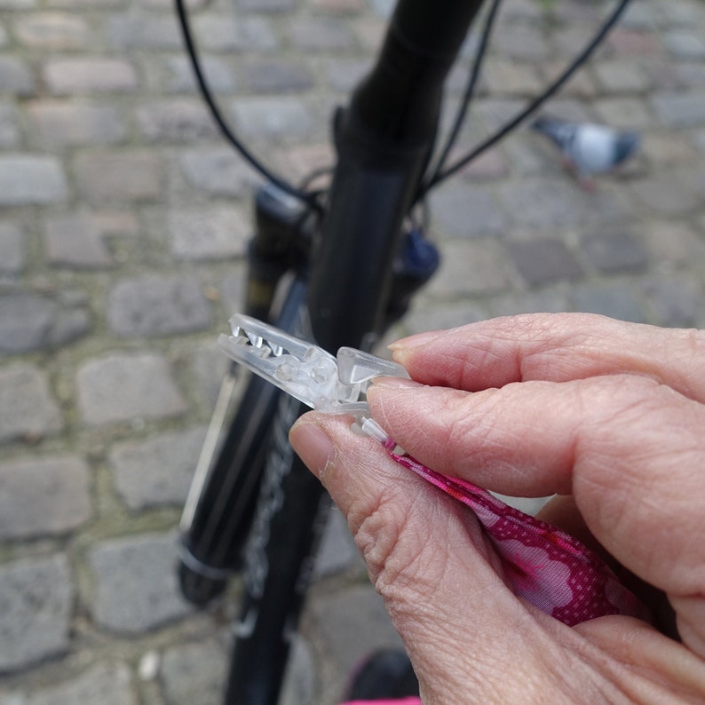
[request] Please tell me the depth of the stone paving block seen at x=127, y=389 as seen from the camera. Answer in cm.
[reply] Somewhere near 188.4 centimeters.
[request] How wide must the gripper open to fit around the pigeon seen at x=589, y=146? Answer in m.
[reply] Maybe 0.129 meters.
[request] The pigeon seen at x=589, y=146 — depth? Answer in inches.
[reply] Depth: 100.2 inches.
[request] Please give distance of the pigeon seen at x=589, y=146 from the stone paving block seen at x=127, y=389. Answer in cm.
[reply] Around 118.6 centimeters.
